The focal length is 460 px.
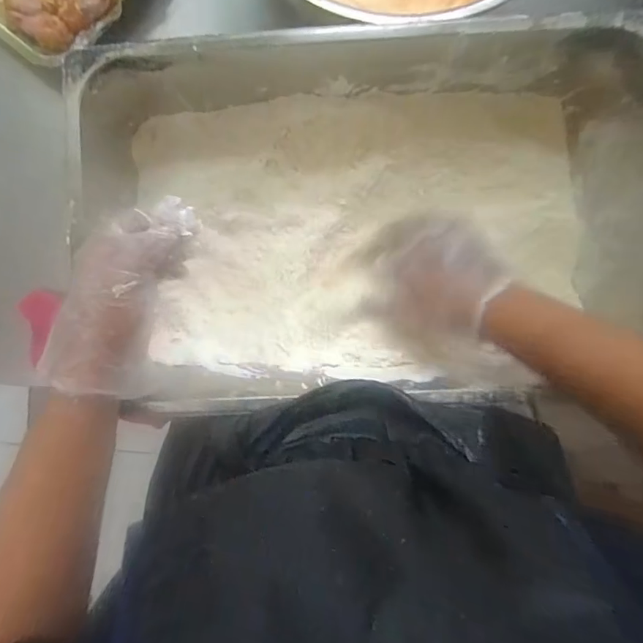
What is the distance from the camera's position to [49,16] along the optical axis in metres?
0.42

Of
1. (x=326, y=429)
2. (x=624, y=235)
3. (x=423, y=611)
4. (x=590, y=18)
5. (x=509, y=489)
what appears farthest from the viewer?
(x=624, y=235)

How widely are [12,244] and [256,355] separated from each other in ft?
1.17

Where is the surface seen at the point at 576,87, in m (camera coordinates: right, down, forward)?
(0.262, -0.248, 0.494)

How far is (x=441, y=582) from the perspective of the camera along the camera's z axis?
226 mm

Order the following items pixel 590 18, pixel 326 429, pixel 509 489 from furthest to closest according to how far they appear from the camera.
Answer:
pixel 590 18 → pixel 326 429 → pixel 509 489

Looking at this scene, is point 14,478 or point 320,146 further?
point 320,146

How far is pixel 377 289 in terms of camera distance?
18.98 inches

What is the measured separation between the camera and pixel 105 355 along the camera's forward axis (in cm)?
31.7

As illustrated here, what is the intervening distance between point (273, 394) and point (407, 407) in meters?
0.11

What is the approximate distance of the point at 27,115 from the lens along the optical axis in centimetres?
51.4

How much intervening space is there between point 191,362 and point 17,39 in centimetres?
40.8

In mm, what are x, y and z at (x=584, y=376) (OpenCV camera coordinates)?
(191, 36, 384)

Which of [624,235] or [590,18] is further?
[624,235]

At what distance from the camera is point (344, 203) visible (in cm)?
52.2

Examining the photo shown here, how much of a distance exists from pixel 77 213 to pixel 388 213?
33.7cm

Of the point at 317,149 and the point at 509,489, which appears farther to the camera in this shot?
the point at 317,149

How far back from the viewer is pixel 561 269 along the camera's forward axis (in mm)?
553

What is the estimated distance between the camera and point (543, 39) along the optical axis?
1.348ft

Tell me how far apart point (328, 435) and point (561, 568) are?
16.1 cm

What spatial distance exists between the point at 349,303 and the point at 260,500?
0.27m

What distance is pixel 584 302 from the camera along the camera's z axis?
544mm

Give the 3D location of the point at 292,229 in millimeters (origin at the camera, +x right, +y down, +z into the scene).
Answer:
(-37, -108, 522)
